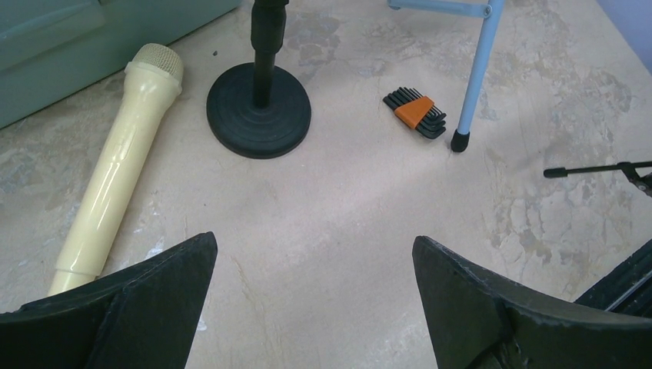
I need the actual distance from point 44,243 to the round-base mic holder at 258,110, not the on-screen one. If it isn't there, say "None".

About 22.0cm apart.

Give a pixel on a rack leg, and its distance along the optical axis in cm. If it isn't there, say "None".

474,77, 34.0cm

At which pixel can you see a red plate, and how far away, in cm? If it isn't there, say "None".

None

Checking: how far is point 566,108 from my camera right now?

That's 47.7cm.

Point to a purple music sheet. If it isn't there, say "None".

None

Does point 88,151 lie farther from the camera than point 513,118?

No.

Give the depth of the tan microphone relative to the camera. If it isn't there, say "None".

27.8cm or so.

